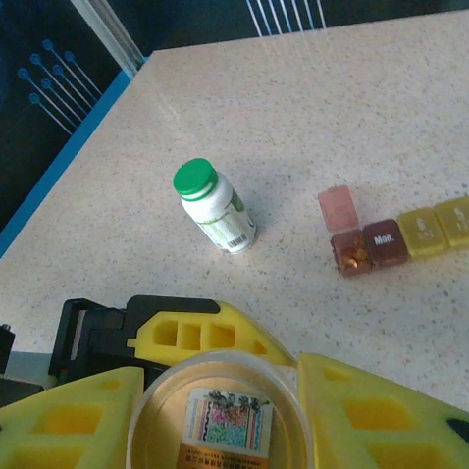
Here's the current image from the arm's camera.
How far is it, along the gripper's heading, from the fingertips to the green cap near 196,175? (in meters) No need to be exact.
Approximately 0.27 m
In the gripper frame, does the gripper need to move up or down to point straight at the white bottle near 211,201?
Down
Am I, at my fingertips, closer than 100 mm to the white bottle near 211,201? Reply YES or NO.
NO
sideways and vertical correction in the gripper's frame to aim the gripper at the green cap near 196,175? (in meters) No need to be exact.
0.02 m left, then 0.03 m down
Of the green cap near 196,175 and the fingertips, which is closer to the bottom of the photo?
The fingertips
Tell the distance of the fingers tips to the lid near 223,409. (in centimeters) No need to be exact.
Approximately 1 cm
